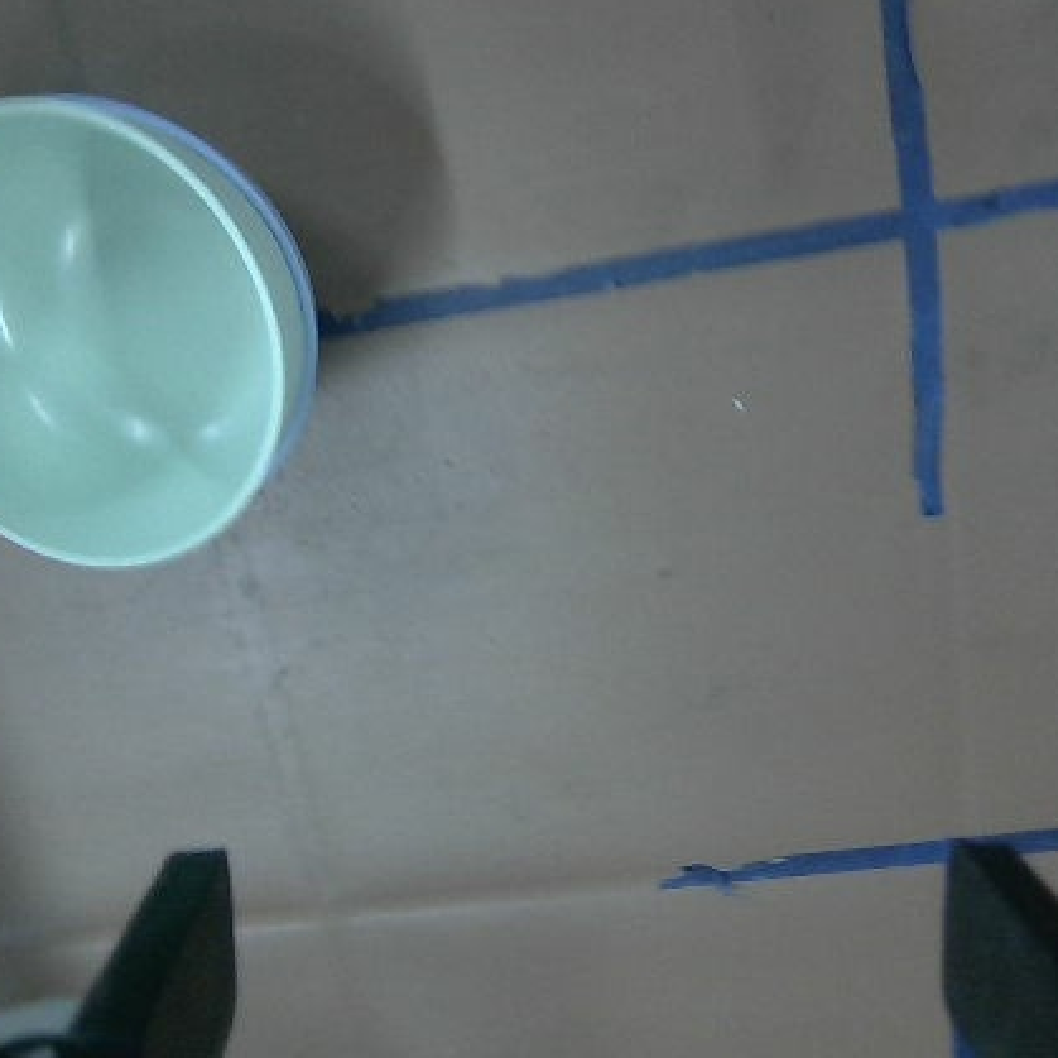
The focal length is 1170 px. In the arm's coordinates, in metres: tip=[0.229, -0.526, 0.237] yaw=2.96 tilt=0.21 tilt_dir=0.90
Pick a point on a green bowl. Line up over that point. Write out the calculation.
Green bowl: at (82, 294)
Going straight down, the gripper lands at: (602, 428)
Gap right in the picture ~ -0.172 m
Gap up in the picture ~ 0.047 m
Picture right, in the arm's axes = (cos(yaw), sin(yaw)) = (cos(2.96), sin(2.96)) = (-0.984, 0.181)
Picture up, in the arm's axes = (-sin(yaw), cos(yaw)) = (-0.181, -0.984)
Move = gap right * picture right + gap up * picture up = -0.172 * (-0.984, 0.181) + 0.047 * (-0.181, -0.984) = (0.161, -0.077) m
Target = tip + move = (0.229, -0.526) + (0.161, -0.077) = (0.390, -0.603) m
Distance to move = sqrt(0.161**2 + (-0.077)**2) = 0.178 m
Lined up before moving (within 0.02 m)? 0.178 >= 0.02, so no
